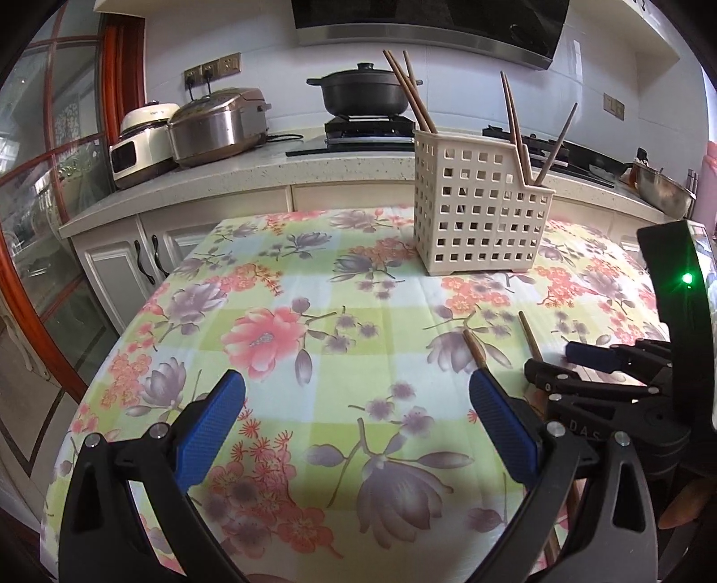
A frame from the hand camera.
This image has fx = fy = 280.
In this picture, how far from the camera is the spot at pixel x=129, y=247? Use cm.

About 51.0 centimeters.

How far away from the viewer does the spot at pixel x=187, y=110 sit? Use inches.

About 19.6 inches.

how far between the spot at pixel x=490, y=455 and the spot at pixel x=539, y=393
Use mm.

About 67 millimeters.

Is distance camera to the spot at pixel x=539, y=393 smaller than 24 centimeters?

Yes.

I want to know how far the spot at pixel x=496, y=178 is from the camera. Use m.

About 0.224 meters.

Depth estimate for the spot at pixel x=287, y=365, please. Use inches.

About 7.9 inches.

